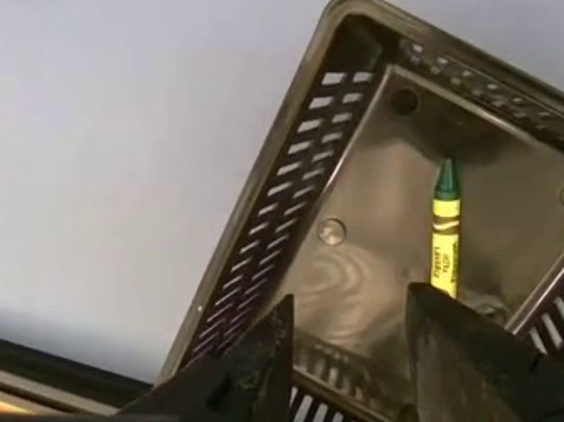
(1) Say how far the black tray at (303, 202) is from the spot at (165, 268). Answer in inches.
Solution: 3 inches
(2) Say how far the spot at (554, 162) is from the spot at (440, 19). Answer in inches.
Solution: 2 inches
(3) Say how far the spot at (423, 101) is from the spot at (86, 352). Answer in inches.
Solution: 8 inches
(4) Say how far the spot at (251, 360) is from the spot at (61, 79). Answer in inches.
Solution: 7 inches
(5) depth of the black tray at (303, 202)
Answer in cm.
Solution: 19 centimeters
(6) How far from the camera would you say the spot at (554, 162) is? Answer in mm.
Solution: 175 millimeters
